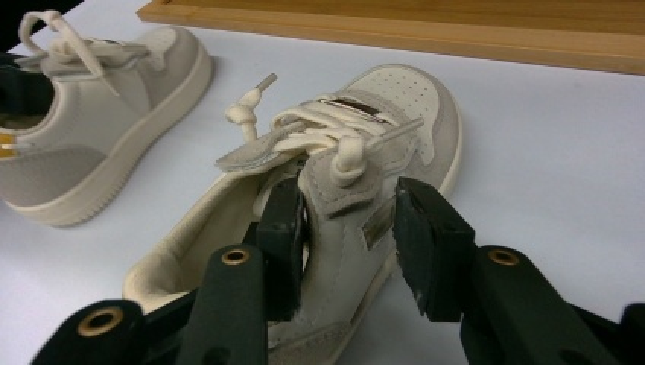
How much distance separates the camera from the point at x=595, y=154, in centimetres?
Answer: The point at x=595, y=154 sits about 15.1 cm away.
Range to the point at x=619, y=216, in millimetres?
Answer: Maybe 134 mm.
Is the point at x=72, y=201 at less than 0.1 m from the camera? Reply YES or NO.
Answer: NO.
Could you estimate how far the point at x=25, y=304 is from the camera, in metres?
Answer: The point at x=25, y=304 sits about 0.173 m away.
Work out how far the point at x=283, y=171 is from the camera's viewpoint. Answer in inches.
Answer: Estimated at 4.0 in.
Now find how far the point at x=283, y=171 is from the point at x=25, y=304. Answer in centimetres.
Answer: Close to 17.5 cm.
